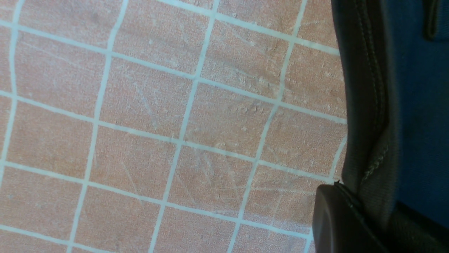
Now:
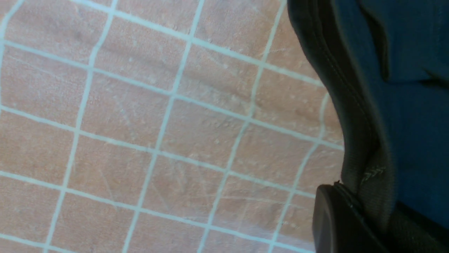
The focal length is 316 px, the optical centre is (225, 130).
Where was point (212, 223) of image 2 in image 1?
[243, 217]
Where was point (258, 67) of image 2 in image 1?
[289, 43]
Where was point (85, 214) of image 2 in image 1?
[108, 209]
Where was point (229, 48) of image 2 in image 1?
[256, 24]
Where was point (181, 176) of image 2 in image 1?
[208, 167]
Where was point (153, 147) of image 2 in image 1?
[176, 137]
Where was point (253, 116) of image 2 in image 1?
[283, 99]
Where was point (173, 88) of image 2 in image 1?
[196, 71]
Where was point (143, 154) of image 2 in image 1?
[166, 145]
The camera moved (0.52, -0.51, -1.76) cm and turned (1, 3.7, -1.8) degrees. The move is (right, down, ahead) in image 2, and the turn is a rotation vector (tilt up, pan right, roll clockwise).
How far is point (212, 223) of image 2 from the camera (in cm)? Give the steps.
In image 1: (243, 217)
Lens distortion: small
With the camera's turn undone = (243, 217) rotated by (-1, -3.7, 1.8) degrees = (220, 223)
Shift in x = 220 - 212 = 8 px, too small to triangulate
Depth by eye ≈ 22.1 cm
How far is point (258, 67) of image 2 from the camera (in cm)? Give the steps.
In image 1: (289, 43)
Lens distortion: small
With the camera's turn undone = (289, 43) rotated by (-1, -3.7, 1.8) degrees = (270, 52)
Shift in y = 52 - 67 = -15 px
Pixels from centre = 52 - 130 = -78 px
Depth = (focal length × move down - pixels from centre × move ahead) / shift = (316 × (-0.51) - (-78) × (-1.76)) / (-15) = (-161.16 - 137.28) / (-15) = -298.44 / (-15) = 19.9 cm
